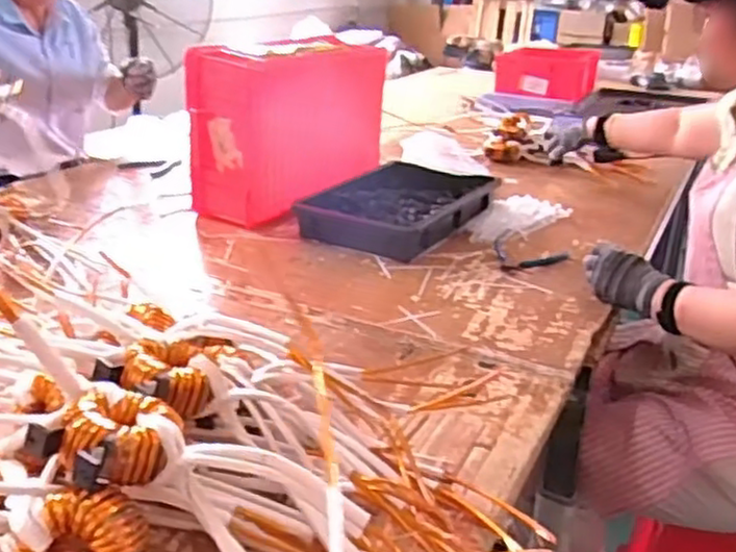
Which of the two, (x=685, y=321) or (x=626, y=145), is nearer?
(x=685, y=321)

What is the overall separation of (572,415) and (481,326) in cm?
17.2

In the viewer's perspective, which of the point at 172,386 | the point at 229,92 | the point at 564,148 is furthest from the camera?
the point at 564,148

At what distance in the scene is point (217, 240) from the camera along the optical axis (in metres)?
1.19

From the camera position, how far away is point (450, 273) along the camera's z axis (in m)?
1.09

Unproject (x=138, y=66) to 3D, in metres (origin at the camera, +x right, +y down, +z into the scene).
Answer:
(-0.485, -0.444, 1.538)

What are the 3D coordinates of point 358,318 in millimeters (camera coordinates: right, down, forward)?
(-12, 55, 947)

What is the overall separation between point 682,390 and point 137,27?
230.5cm

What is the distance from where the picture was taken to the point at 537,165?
1664 mm

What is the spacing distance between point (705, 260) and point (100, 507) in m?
0.87

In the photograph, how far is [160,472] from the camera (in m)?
0.48

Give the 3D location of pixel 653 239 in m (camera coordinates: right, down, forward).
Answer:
(0.503, -0.065, 1.270)

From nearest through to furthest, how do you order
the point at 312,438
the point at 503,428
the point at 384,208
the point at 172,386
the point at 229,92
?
the point at 172,386
the point at 312,438
the point at 503,428
the point at 229,92
the point at 384,208

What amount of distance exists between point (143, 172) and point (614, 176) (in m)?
1.01

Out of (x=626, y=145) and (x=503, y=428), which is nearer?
(x=503, y=428)

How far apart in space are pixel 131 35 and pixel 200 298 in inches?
77.85

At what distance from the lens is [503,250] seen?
116.4 cm

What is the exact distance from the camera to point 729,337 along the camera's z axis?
0.89 m

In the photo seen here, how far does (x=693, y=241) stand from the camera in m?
1.04

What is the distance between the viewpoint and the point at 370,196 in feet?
4.36

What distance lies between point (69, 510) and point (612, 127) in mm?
1264

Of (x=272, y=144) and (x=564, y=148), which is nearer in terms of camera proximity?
(x=272, y=144)

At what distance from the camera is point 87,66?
1.63m
